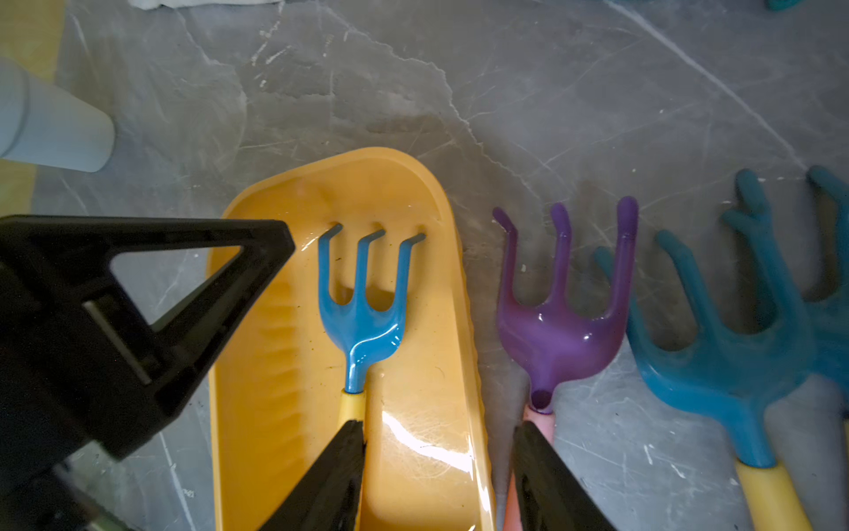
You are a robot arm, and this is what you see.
Relative to my fingers, the purple rake @ (560, 336) is on my right.
The estimated depth of the purple rake @ (560, 336) from the camera is 6.6 inches.
